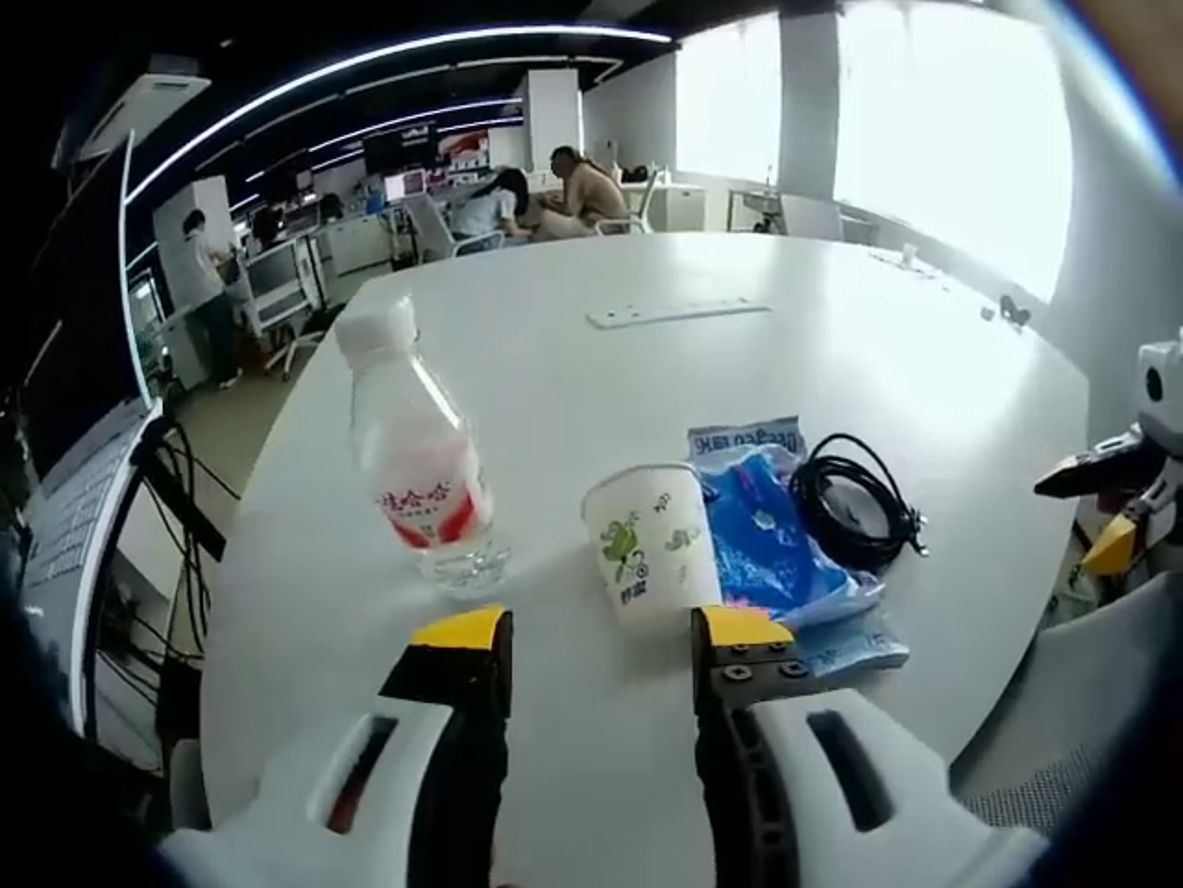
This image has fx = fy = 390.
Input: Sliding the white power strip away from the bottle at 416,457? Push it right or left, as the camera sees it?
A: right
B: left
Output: A
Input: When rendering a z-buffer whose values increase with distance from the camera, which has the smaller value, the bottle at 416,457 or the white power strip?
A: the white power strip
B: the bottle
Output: B
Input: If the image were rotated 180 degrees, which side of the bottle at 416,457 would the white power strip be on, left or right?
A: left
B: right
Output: A
